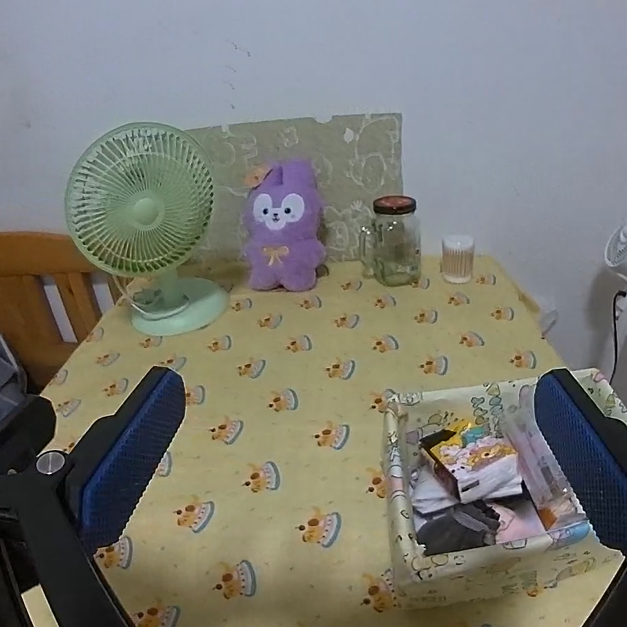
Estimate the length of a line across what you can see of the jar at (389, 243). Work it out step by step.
Physical size ~ 15.4 cm
Edge pixels: (388, 196), (391, 286)
Size in pixels = sqrt((391 - 388)**2 + (286 - 196)**2) = 90 px
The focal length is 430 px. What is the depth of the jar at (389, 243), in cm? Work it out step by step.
Distance from the camera = focal length * physical size / size in pixels = 430 * 15.4 / 90 = 73.6 cm
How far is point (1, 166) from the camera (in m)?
0.725
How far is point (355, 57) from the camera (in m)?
0.698
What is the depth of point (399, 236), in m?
0.703
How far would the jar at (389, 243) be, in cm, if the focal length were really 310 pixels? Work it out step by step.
Distance from the camera = focal length * physical size / size in pixels = 310 * 15.4 / 90 = 53.0 cm
